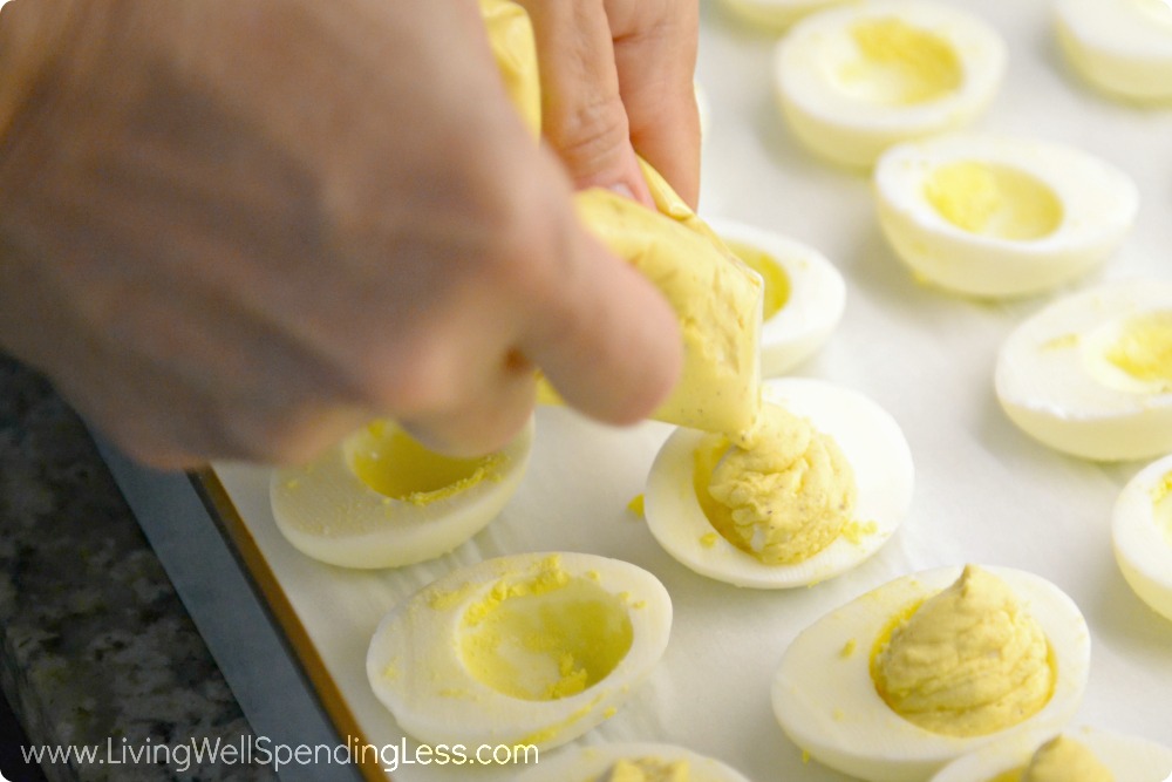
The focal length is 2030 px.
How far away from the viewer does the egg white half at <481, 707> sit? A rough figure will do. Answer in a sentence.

The depth is 351 mm.

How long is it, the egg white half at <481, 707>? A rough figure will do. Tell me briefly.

Looks like 54 mm.

